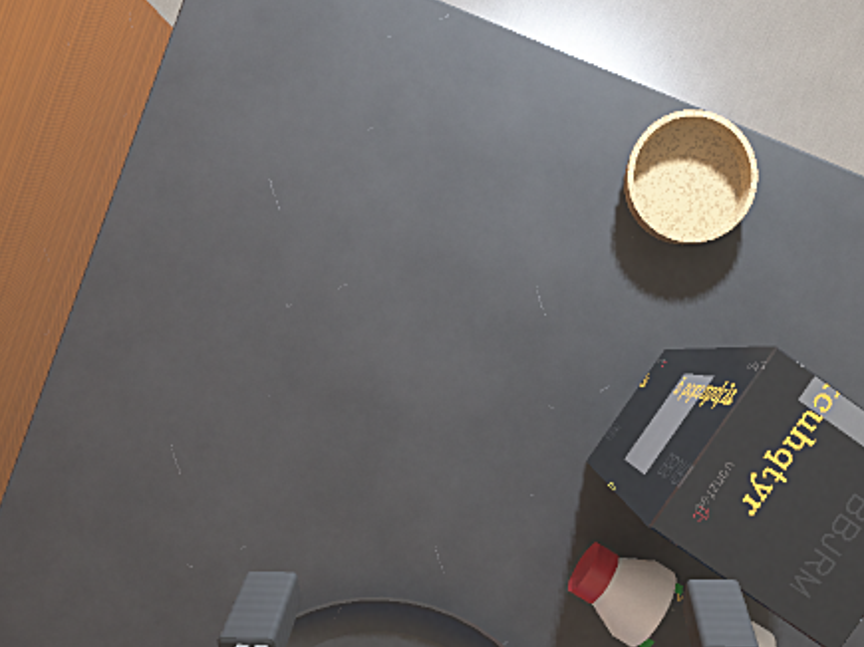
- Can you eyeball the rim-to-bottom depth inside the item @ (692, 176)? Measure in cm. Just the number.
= 1.5
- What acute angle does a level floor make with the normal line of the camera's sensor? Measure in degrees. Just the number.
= 86
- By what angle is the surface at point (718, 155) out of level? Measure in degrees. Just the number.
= 1
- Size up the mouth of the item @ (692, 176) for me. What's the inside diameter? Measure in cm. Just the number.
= 6.3
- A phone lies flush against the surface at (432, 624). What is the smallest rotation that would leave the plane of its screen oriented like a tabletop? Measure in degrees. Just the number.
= 27
